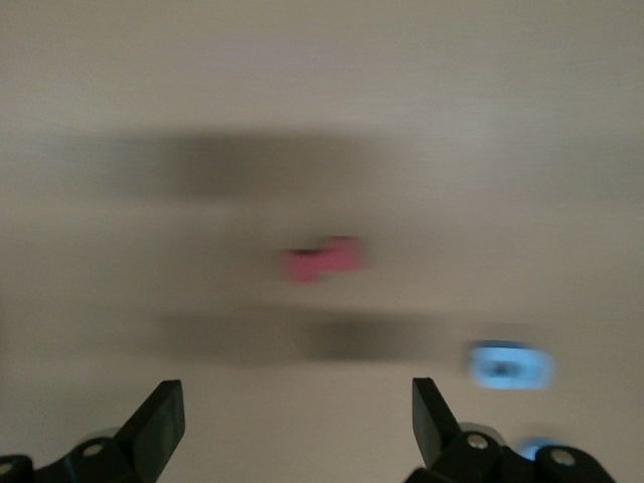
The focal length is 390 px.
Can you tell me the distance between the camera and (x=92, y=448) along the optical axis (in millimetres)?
102

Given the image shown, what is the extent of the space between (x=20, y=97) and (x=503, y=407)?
0.29 m

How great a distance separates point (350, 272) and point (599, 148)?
12.6cm

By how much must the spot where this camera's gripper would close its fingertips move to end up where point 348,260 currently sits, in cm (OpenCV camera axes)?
(2.3, -5.1, 2.6)

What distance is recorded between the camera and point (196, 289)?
0.20 m

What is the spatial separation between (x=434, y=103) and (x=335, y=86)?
0.04 m

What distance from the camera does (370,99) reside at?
0.17m

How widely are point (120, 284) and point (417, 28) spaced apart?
18.9 cm

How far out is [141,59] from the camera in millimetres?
176

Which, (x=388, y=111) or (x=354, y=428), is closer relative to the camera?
(x=388, y=111)

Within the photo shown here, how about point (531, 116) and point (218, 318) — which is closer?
point (531, 116)

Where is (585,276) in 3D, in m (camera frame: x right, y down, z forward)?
(0.127, 0.016, 0.188)

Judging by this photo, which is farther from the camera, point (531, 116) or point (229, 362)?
point (229, 362)

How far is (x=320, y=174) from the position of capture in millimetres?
184

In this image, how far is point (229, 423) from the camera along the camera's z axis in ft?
0.71

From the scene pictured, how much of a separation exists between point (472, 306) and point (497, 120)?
0.293 ft

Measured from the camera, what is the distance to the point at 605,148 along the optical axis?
0.17 meters

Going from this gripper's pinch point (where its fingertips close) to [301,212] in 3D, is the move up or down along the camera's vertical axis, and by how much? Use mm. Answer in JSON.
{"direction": "up", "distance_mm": 74}

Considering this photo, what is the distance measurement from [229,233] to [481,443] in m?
0.14

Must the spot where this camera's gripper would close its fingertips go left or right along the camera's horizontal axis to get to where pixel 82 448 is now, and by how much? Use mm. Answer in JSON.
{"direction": "left", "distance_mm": 53}

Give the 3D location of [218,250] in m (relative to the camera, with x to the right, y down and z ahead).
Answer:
(-0.053, 0.003, 0.195)

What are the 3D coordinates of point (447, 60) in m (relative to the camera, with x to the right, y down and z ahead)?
(0.054, -0.080, 0.169)

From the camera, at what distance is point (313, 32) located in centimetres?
17.0

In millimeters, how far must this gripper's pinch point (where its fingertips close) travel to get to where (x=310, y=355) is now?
41

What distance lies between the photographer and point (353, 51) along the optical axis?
17.1 cm
